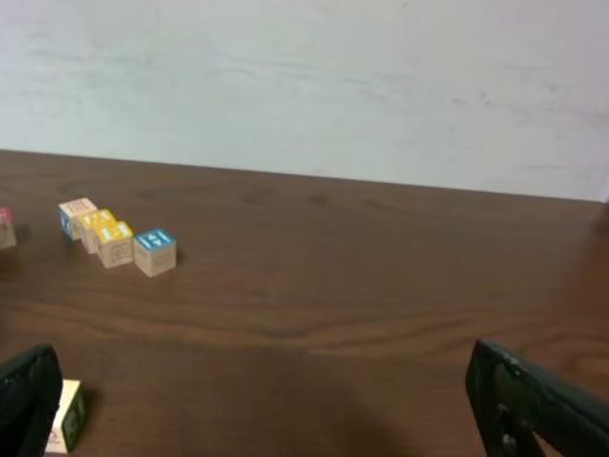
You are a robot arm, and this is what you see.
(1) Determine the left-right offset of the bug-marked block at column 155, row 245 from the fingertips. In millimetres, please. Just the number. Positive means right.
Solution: -93
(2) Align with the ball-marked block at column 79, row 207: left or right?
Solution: left
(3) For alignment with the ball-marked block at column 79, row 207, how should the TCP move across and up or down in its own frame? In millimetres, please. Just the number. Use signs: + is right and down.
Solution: [-183, 86]
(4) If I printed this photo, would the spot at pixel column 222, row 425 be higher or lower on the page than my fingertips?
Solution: lower
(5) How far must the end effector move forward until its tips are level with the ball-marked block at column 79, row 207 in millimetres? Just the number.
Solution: 319
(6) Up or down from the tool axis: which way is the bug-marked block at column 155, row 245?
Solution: down
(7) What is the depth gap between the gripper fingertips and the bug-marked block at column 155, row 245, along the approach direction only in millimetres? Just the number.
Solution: 263
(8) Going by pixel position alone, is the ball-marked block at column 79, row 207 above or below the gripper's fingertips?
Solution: above
